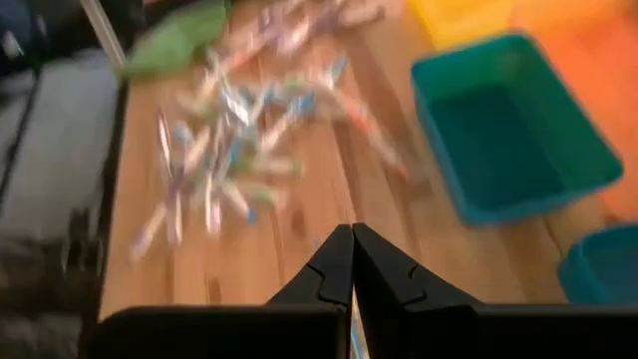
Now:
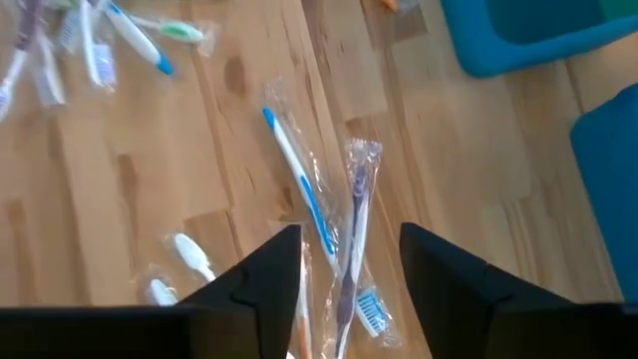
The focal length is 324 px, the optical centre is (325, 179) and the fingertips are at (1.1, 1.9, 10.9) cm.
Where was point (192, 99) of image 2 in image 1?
[267, 240]
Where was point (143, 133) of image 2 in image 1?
[230, 263]
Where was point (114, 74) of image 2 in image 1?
[219, 223]
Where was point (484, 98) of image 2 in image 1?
[480, 243]
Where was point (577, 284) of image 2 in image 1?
out of view
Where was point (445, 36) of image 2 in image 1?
[447, 199]
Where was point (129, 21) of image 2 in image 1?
[233, 191]
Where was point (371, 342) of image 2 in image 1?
out of view
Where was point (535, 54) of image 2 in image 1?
[504, 217]
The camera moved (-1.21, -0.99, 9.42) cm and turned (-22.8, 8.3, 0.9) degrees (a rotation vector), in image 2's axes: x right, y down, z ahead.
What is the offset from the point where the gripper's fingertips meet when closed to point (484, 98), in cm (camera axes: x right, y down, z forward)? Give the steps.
Same point in image 1: (480, 243)
Lens distortion: small
With the camera's turn undone = (480, 243) rotated by (22.8, -8.3, -0.9) degrees = (426, 110)
Shift in x = 426 − 484 = -58 px
Pixels from centre = 426 − 325 = 101 px
Depth = (focal length × move right − pixels from centre × move ahead) / shift = (324 × (-1.21) − 101 × 9.42) / (-58) = (-392.04 − 951.42) / (-58) = -1343.46 / (-58) = 23.2 cm
Right of the camera = (x − centre x) × depth / focal length = (484 − 325) × 23.2 / 324 = 11.4 cm
Down from the camera = (y − centre y) × depth / focal length = (98 − 179) × 23.2 / 324 = -5.8 cm
Offset = (right, down, depth) − fingertips = (11.4, -5.8, 23.2) − (1.1, 1.9, 10.9) = (10.3, -7.7, 12.3) cm
Between the fingers? no
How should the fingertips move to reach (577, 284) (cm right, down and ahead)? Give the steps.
Same point in image 1: out of view, so can't triangulate
Estimated depth ≈ 22.3 cm
Right of the camera ≈ 17.6 cm
Down from the camera ≈ 7.4 cm
Offset = (right, down, depth) − fingertips = (17.6, 7.4, 22.3) − (1.1, 1.9, 10.9) = (16.5, 5.5, 11.4) cm
Between the fingers? no
